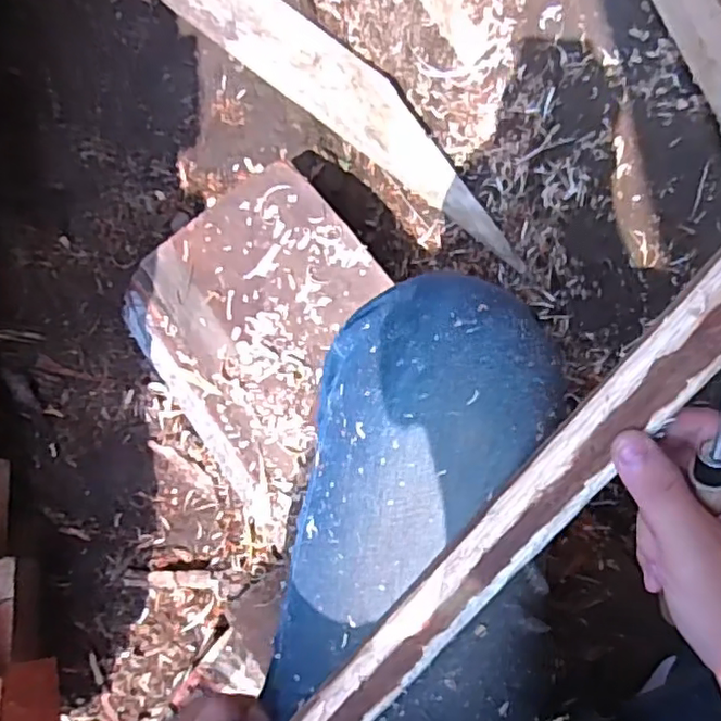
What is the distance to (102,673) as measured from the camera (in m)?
0.90

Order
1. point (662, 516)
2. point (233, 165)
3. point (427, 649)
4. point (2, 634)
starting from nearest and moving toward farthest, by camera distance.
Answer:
point (662, 516) < point (427, 649) < point (2, 634) < point (233, 165)

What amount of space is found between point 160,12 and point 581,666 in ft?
3.75

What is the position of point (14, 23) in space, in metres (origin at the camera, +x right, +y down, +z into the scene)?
(-0.537, -0.525, 1.195)

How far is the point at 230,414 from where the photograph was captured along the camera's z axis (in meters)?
0.87

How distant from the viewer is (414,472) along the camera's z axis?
0.30 m

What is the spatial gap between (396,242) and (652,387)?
2.743 ft

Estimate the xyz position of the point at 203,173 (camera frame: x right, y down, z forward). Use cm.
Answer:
(-23.1, -27.8, 108.9)

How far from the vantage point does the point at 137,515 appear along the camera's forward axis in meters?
0.96

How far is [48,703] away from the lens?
0.79 meters

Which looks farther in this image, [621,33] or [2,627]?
[621,33]

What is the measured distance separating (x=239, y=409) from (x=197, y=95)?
1.781 ft

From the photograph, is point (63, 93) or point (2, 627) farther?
point (63, 93)

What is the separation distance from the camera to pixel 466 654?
12.91 inches

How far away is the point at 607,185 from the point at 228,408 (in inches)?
24.22

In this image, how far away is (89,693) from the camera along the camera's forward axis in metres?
0.89

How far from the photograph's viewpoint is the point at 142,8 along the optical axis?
1.17 metres

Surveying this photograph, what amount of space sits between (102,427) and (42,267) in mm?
256

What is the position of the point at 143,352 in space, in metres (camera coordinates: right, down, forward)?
(-0.301, -0.006, 1.002)

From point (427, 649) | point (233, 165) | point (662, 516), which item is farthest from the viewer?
point (233, 165)

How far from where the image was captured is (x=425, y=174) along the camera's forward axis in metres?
1.04

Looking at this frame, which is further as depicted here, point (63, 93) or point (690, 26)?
point (63, 93)

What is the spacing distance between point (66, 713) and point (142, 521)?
25.8 centimetres
